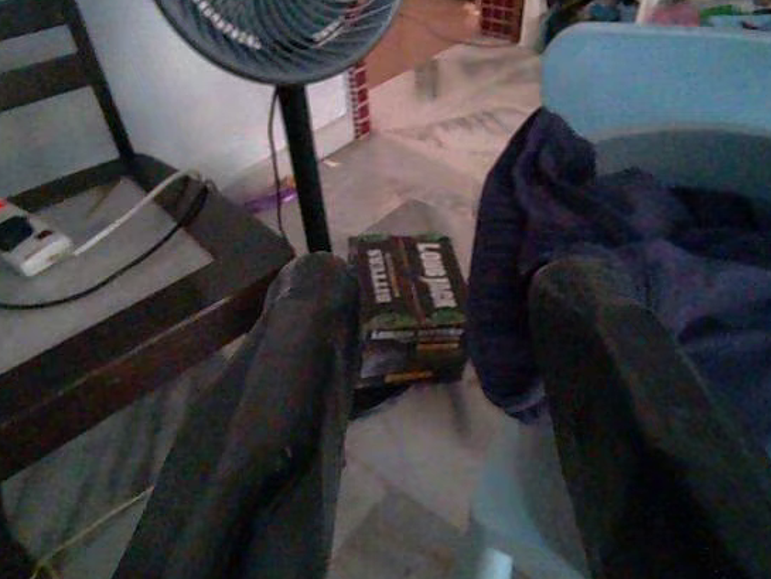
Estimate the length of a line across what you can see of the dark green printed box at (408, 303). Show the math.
Real size ≈ 27.7 cm
Endpoints: (403, 236), (415, 382)
Size in the image = √((415 − 403)² + (382 − 236)²) = 146 px
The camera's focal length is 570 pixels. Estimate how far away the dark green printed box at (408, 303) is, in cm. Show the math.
Depth = focal length × real size ÷ size in the image = 570 × 27.7 ÷ 146 = 108.1 cm
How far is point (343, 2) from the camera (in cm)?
62.5
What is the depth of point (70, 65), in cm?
79.8
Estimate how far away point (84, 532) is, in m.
0.862
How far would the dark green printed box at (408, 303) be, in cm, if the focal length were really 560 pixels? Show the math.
Depth = focal length × real size ÷ size in the image = 560 × 27.7 ÷ 146 = 106.2 cm
